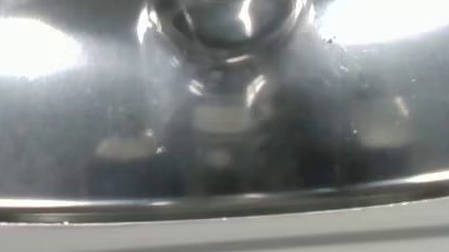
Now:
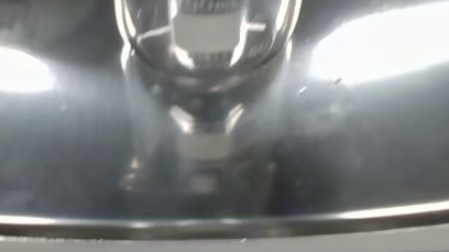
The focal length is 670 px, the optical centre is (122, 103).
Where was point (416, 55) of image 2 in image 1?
[418, 6]
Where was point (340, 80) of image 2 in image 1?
[334, 37]
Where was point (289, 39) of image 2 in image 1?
moved
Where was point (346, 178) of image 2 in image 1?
[339, 145]
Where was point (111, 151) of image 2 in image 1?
[83, 123]
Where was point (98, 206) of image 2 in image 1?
[68, 183]
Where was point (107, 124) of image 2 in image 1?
[78, 95]
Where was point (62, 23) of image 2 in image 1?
out of view
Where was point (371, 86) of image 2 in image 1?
[368, 42]
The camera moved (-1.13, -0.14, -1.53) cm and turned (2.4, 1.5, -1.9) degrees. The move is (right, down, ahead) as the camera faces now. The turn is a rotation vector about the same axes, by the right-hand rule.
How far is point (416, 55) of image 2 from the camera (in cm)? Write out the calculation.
Same point in image 1: (418, 6)
Lens distortion: small
Without the rotation = (418, 6) rotated by (-2.4, -1.5, 1.9) degrees = (398, 45)
Disparity in x = 398 - 416 = -18 px
Pixels from centre = 398 - 122 = 276 px
Depth = (focal length × move right - pixels from centre × move ahead) / disparity = (670 × (-1.13) - 276 × (-1.53)) / (-18) = (-757.1 - (-422.28)) / (-18) = -334.82 / (-18) = 18.6 cm
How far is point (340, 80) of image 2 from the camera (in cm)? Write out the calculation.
Same point in image 1: (334, 37)
Lens distortion: small
Without the rotation = (334, 37) rotated by (-2.4, -1.5, 1.9) degrees = (316, 72)
Disparity in x = 316 - 340 = -24 px
Pixels from centre = 316 - 122 = 194 px
Depth = (focal length × move right - pixels from centre × move ahead) / disparity = (670 × (-1.13) - 194 × (-1.53)) / (-24) = (-757.1 - (-296.82)) / (-24) = -460.28 / (-24) = 19.2 cm
